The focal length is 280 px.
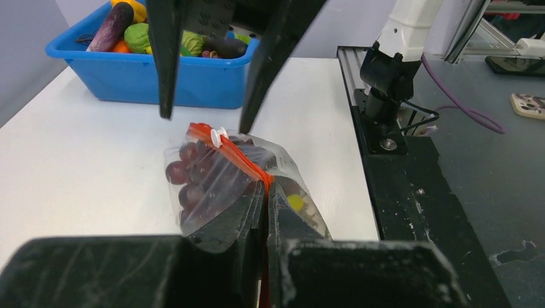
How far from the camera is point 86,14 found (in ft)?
2.39

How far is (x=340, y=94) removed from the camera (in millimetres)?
631

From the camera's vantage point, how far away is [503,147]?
517 millimetres

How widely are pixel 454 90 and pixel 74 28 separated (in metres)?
0.84

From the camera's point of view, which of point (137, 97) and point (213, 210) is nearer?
point (213, 210)

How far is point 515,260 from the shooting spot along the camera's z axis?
37.0 centimetres

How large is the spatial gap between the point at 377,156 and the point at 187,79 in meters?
0.38

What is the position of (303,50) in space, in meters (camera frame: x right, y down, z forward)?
(0.077, -0.302, 0.784)

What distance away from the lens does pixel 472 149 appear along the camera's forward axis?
512 mm

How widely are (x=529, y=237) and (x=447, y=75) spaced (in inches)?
17.20

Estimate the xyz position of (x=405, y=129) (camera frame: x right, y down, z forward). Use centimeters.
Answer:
(24.9, -5.3, 53.7)

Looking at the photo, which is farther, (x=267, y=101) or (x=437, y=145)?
(x=267, y=101)

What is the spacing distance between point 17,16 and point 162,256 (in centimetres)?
86.6

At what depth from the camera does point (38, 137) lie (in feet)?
1.72

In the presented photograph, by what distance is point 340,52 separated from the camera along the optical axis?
0.77m

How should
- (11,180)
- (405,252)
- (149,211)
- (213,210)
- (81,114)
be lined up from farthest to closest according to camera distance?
(81,114) → (11,180) → (149,211) → (213,210) → (405,252)

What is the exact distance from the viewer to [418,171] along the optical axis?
18.60 inches
